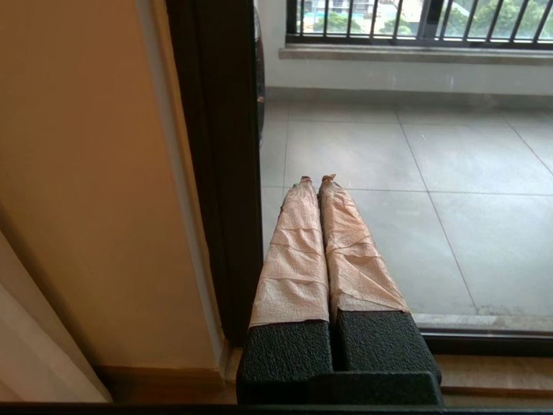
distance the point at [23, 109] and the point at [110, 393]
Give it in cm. 74.0 cm
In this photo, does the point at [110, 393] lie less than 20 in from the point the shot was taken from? No
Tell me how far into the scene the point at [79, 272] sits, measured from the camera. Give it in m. 0.678 m
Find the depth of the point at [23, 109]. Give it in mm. 461 mm
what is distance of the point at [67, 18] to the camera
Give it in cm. 38.5 cm
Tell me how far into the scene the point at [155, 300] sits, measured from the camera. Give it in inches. 28.2 in
